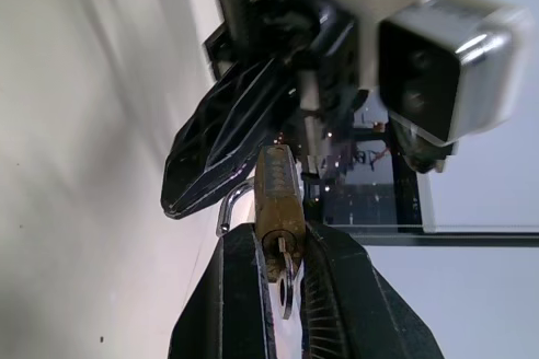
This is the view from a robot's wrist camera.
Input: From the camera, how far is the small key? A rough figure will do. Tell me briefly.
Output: It's 96 mm away.
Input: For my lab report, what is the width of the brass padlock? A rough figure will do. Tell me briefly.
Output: Probably around 11 mm.
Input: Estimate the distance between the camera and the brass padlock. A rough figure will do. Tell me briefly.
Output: 97 mm.
